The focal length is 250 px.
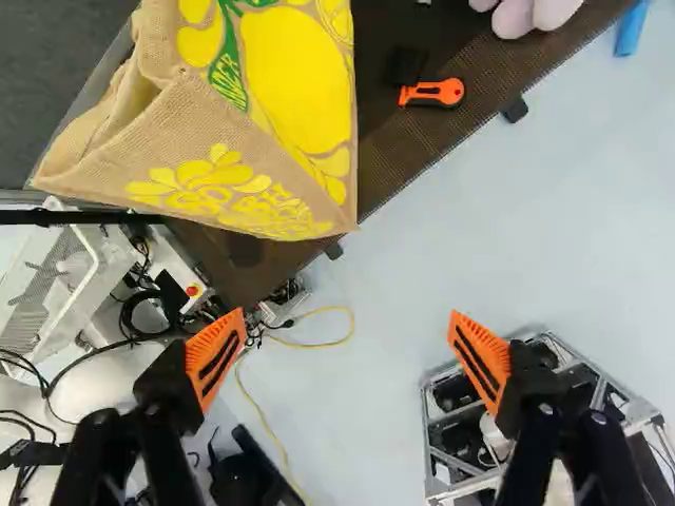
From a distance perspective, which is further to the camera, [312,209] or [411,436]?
[411,436]

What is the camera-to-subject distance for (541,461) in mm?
85

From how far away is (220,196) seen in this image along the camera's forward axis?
269mm

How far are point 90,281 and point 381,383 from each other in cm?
107.7

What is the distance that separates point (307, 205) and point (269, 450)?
5.048ft

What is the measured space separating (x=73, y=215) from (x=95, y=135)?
0.431m

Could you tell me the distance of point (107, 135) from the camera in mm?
229

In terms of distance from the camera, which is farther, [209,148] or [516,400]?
[209,148]

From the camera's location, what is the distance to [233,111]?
0.193m

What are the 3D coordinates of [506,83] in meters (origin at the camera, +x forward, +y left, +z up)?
(0.388, -0.254, 0.278)

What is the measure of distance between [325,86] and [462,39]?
0.236 meters

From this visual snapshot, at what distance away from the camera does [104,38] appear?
506 millimetres

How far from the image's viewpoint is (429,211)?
1013 mm

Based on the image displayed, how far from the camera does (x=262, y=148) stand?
0.769ft

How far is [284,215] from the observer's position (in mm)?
339

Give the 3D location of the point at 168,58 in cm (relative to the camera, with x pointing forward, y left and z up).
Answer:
(22.2, 15.7, 18.2)

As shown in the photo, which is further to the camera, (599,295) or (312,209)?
(599,295)

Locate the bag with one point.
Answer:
(237, 175)
